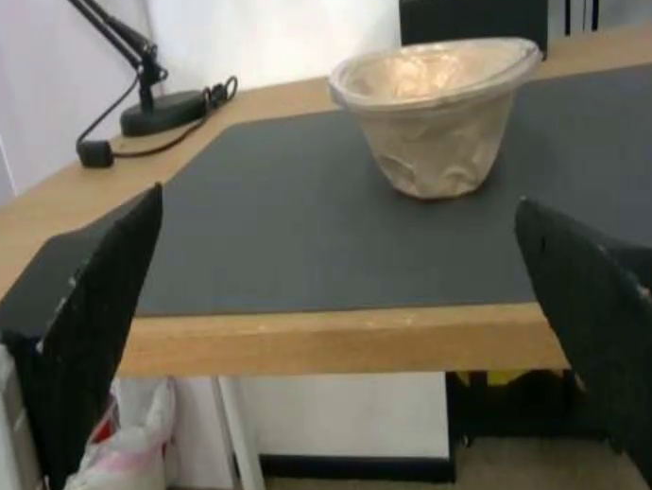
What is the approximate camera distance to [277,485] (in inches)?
48.02

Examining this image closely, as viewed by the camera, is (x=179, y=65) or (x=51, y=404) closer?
(x=51, y=404)

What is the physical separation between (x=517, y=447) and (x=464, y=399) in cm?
14.8

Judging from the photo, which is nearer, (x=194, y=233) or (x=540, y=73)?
(x=194, y=233)

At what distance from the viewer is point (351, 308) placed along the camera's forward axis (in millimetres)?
256

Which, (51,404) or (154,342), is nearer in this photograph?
(51,404)

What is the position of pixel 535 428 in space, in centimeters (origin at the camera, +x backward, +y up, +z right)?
(-118.0, -34.0, 51.7)

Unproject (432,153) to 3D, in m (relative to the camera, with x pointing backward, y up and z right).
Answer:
(-0.299, 0.044, 0.068)

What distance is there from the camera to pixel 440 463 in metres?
1.14

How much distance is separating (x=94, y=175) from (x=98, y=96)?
467mm

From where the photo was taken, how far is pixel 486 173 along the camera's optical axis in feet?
1.08

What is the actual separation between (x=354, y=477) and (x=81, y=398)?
1193 millimetres

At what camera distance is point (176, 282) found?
0.31 metres

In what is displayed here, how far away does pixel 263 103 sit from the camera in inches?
28.79

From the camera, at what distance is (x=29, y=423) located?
0.07 meters

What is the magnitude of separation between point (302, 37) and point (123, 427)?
0.72m

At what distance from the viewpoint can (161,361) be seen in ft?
0.92

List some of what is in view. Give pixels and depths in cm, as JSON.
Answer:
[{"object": "beige shallow bowl", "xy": [435, 113], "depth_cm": 26.2}]
